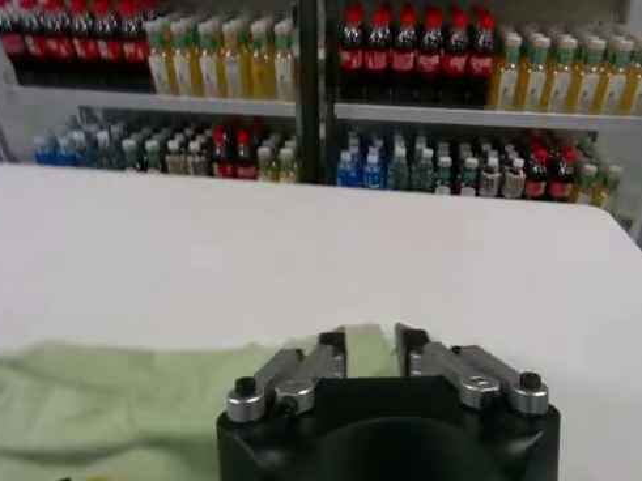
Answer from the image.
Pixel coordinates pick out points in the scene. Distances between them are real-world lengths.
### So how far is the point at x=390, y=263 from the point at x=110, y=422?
10.5 inches

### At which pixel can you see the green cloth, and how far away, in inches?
x=97, y=391, 12.1 inches

